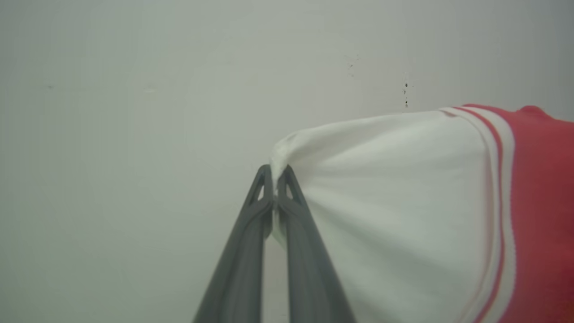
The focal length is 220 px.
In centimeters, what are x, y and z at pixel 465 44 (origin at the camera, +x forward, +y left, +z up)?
(48.0, -41.0, 25.1)

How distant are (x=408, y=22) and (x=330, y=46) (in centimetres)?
18.3

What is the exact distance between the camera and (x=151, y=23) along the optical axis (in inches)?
14.52

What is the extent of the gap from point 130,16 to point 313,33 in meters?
0.326

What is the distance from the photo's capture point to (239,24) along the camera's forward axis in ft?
1.328

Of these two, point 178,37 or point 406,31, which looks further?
point 406,31

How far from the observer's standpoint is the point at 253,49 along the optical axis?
1.345 feet

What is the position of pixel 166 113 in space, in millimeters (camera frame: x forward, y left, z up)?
(430, 235, 80)

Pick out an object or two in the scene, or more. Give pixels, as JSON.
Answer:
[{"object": "pale blank wall", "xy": [134, 111]}]

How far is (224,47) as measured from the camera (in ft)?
1.336

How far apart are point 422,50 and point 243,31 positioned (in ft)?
1.254

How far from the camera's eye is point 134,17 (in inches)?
14.30

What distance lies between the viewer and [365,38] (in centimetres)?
44.8

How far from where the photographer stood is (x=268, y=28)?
413 millimetres

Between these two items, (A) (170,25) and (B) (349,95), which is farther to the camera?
(B) (349,95)

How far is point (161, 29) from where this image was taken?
1.234 ft

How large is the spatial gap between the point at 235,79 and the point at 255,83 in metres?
0.040
